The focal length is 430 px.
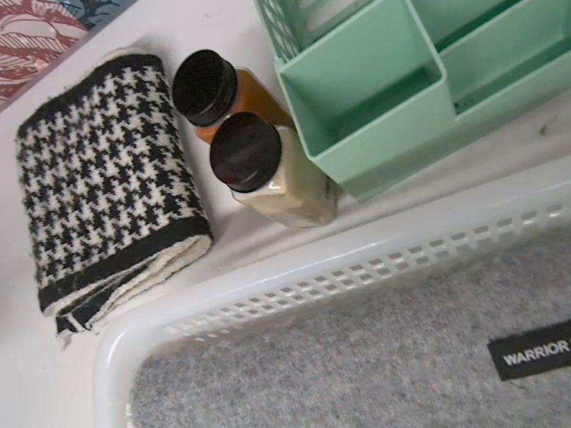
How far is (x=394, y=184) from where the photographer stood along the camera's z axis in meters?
0.316

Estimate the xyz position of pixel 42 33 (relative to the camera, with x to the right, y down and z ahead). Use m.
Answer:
(-0.284, -0.194, 0.544)

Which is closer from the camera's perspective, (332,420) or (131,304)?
(332,420)

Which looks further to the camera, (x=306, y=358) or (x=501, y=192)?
(x=306, y=358)

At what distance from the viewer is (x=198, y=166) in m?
0.407

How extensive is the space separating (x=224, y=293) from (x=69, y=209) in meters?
0.233

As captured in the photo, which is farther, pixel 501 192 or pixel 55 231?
pixel 55 231

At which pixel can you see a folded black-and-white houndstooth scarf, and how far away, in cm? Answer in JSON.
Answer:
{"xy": [111, 177], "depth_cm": 39.0}

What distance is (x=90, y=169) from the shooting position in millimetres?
401

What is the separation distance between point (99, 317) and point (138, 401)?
0.178 m

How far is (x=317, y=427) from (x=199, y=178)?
9.81 inches

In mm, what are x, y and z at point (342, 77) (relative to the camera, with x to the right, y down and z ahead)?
(38, -83, 297)

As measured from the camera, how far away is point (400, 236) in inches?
7.90

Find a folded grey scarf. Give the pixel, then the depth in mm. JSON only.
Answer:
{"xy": [418, 417], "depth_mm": 198}

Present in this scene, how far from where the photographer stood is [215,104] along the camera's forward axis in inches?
10.85

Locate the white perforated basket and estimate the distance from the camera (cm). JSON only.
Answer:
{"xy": [111, 417], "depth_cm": 25.6}

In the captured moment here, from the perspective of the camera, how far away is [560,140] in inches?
10.89

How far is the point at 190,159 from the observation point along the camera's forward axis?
413 millimetres

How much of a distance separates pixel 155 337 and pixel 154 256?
95mm

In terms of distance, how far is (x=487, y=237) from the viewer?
0.204 m
